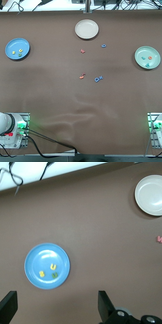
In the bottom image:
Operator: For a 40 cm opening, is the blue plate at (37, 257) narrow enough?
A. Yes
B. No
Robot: A
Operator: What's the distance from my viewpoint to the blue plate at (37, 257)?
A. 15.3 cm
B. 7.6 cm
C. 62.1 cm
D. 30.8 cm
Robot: C
